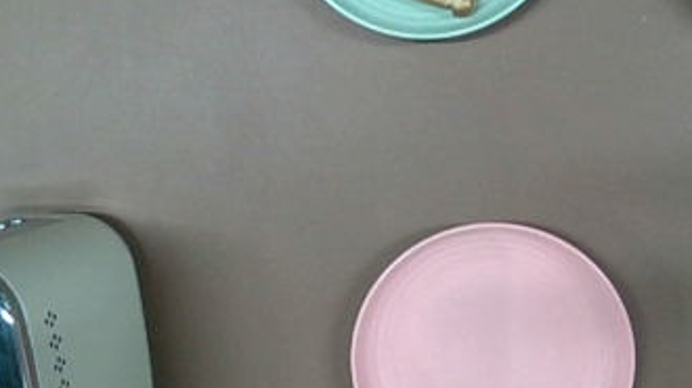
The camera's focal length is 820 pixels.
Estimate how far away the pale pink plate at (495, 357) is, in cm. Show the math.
Actual size: about 20.1 cm
Opposite edges: (351, 359), (636, 359)
Apparent size = 636 - 351 = 285 px
Distance = focal length * actual size / apparent size = 820 * 20.1 / 285 = 57.8 cm
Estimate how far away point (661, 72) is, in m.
0.56
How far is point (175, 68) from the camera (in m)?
0.58
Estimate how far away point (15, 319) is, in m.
0.43
